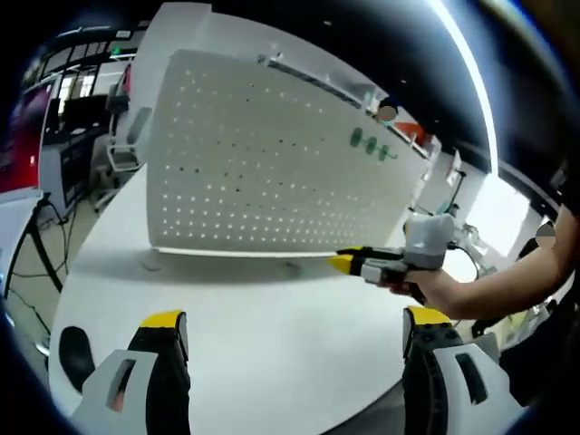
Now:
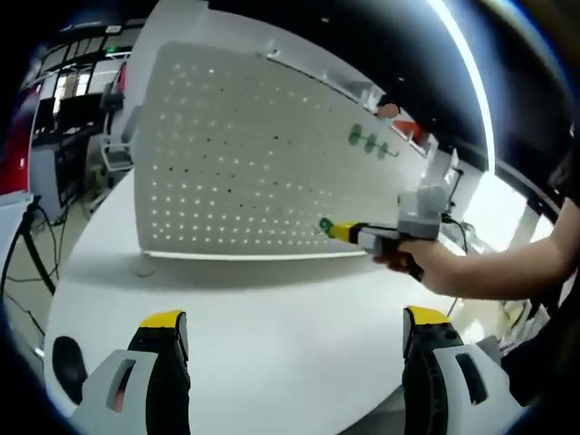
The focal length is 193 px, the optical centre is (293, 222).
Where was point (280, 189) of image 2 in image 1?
[285, 189]
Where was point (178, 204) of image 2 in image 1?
[188, 202]
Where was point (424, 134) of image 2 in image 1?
[427, 135]
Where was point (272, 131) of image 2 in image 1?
[278, 135]
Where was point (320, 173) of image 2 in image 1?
[323, 174]
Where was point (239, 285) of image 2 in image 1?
[245, 281]
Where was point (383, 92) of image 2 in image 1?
[386, 95]
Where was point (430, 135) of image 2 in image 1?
[434, 136]
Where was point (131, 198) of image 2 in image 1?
[143, 195]
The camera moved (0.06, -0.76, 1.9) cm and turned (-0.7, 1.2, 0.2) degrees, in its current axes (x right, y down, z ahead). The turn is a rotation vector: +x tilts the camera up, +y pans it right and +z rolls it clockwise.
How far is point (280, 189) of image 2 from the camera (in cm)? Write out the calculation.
Same point in image 1: (285, 189)
Lens distortion: small
Without the rotation = (285, 189) rotated by (0.7, -1.2, -0.2) degrees = (281, 187)
Shift in y = 187 - 189 = -2 px, too small to triangulate
Depth by eye ≈ 34.6 cm
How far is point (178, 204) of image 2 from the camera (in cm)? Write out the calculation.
Same point in image 1: (188, 202)
Lens distortion: too large to triangulate
Depth by eye ≈ 27.7 cm
